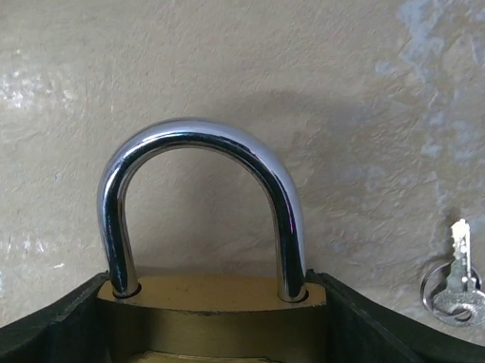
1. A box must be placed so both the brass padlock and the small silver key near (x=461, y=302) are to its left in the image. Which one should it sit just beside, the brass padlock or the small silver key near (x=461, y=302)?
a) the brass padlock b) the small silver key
b
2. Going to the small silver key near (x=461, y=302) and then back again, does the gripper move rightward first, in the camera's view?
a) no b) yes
b
